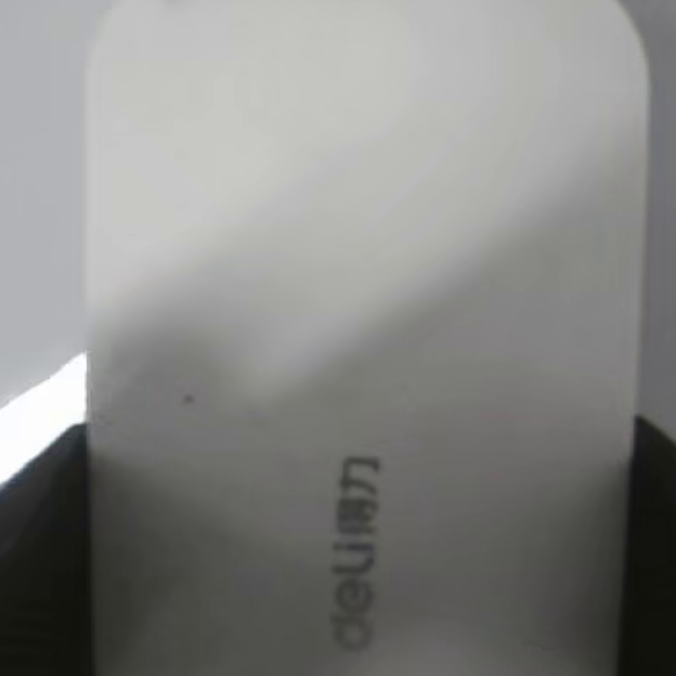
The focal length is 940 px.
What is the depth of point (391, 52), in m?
0.100
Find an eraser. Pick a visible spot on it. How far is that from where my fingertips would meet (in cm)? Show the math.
Where the fingertips would meet: at (353, 480), depth: about 12.1 cm
Eraser: at (363, 338), depth: about 10.2 cm
Ahead = object depth - fingertip depth = 10.2 - 12.1 = -1.9 cm
Right of the fingertips: about 0.1 cm
Down from the fingertips: about -1.9 cm
Distance = sqrt(ahead^2 + right^2 + down^2) = sqrt((-1.9)^2 + 0.1^2 + (-1.9)^2) = 2.7 cm
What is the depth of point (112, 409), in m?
0.104
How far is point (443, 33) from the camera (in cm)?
10.0
